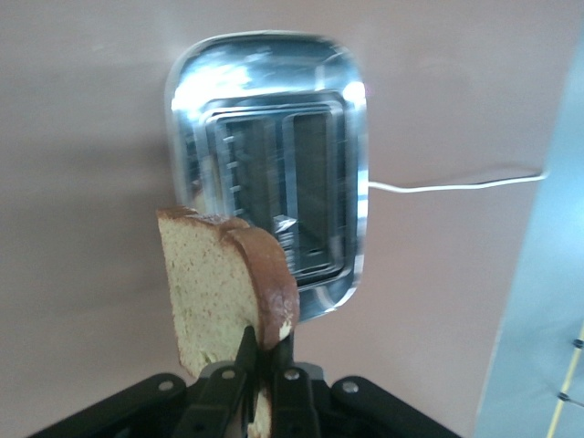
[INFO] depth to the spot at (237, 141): 0.273 meters.
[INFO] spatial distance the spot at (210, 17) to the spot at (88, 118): 0.174 meters.
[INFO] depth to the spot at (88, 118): 0.377 meters.
